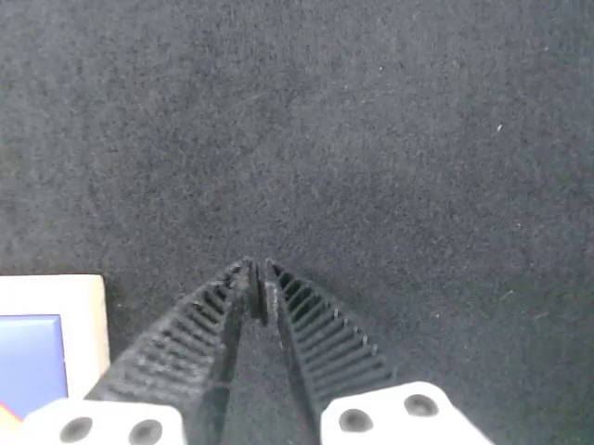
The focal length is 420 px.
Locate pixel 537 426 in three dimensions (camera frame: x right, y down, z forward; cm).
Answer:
(8.1, 6.9, 13.8)

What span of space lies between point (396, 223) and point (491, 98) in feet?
0.155

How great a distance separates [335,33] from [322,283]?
0.078 m

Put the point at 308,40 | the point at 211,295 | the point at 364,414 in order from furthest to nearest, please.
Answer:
the point at 308,40
the point at 211,295
the point at 364,414

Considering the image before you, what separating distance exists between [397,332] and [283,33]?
0.101m

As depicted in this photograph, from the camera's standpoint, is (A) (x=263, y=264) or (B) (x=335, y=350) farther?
(A) (x=263, y=264)

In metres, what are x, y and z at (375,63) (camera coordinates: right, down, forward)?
(0.026, -0.047, 0.129)

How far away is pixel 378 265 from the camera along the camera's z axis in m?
0.135

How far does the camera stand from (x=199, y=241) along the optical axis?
136mm

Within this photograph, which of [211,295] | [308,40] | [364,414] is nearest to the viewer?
[364,414]

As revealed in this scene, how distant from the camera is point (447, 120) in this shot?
0.130 m

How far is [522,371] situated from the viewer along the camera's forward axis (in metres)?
0.136

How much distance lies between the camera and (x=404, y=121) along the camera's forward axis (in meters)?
0.130

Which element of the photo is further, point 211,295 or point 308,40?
point 308,40

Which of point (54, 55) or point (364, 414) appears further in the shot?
point (54, 55)

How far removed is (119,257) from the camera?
13.8cm

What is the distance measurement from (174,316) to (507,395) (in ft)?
0.362

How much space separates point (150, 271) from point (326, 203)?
2.41 inches

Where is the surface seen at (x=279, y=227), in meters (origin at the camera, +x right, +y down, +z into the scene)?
(-0.004, 0.004, 0.135)

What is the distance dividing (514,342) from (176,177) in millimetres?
120

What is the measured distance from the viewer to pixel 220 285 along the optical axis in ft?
0.371

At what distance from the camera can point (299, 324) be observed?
101 millimetres

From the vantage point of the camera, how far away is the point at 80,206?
13.6 centimetres
